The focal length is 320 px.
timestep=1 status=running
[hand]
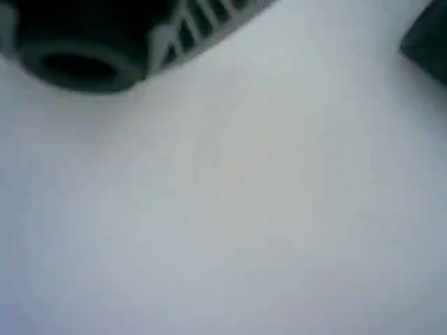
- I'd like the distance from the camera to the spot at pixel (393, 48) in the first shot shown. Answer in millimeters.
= 129
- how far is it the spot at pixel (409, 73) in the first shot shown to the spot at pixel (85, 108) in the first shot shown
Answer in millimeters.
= 139
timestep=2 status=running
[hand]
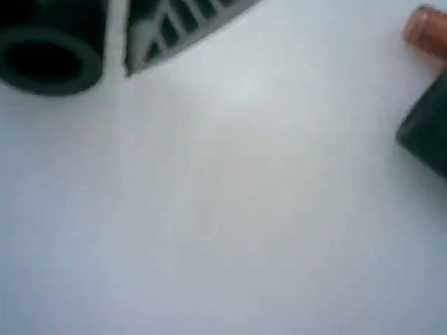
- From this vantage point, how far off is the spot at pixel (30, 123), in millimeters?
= 149
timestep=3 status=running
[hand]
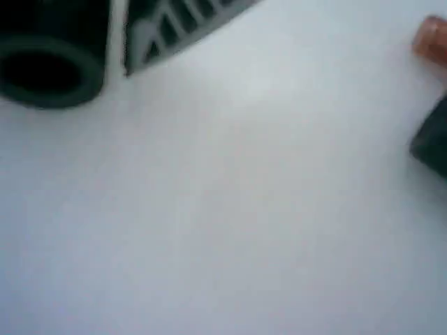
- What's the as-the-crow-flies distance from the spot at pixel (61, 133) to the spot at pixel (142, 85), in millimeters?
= 44
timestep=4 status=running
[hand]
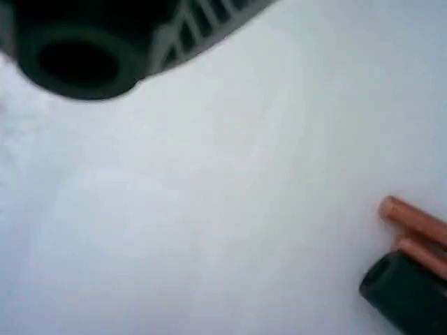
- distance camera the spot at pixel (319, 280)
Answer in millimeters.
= 258
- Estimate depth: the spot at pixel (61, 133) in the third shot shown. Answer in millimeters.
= 144
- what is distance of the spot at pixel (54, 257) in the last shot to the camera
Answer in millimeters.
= 256
